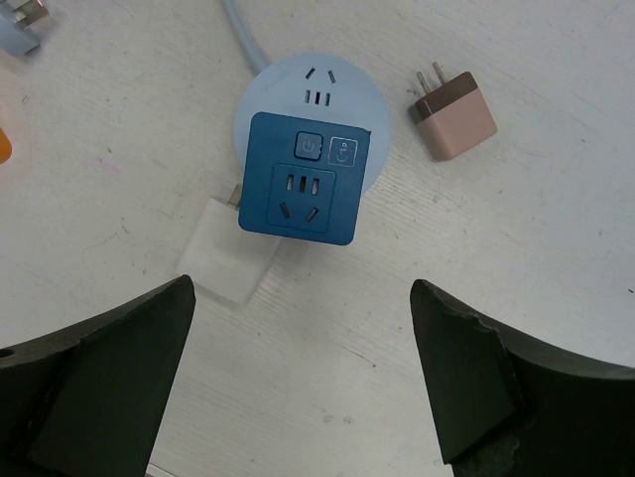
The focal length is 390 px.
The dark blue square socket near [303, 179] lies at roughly 193 mm from the camera.
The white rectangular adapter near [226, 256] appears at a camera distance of 253 mm.
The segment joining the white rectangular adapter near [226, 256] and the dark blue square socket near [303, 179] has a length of 89 mm.
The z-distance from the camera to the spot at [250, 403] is 297 mm.
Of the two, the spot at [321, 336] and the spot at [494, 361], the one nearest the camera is the spot at [494, 361].
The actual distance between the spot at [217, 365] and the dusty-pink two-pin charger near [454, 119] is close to 241 mm.
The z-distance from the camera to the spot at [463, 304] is 117 mm.
